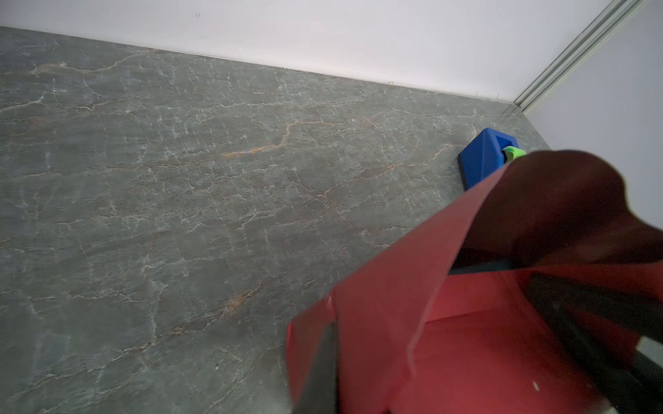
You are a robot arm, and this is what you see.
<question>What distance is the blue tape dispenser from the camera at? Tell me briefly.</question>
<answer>The camera is separated from the blue tape dispenser by 371mm.</answer>
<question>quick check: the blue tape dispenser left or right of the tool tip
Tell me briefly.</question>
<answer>In this image, the blue tape dispenser sits on the gripper's right.</answer>
